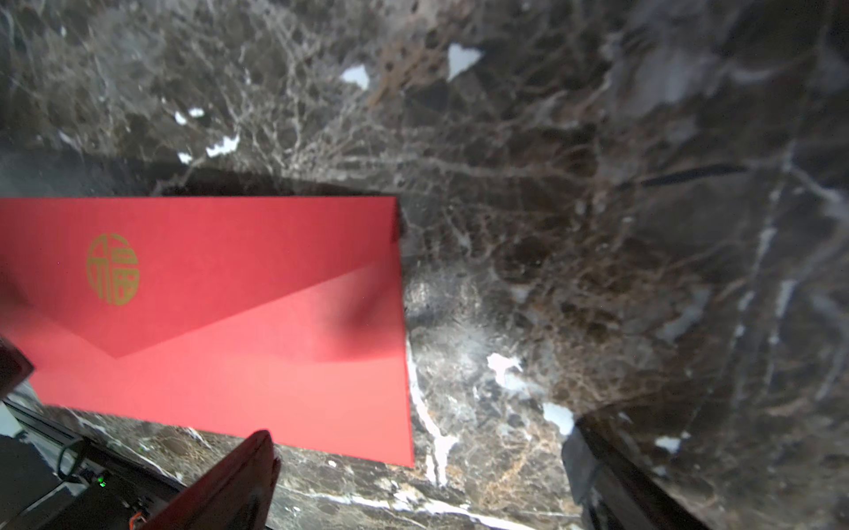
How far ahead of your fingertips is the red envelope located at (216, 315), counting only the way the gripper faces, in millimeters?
28 millimetres
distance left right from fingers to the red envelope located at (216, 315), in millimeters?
76 millimetres left
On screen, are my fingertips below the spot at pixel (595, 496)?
no
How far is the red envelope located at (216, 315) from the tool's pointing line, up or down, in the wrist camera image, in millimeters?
26 millimetres up
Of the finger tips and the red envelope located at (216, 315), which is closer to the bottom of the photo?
the finger tips
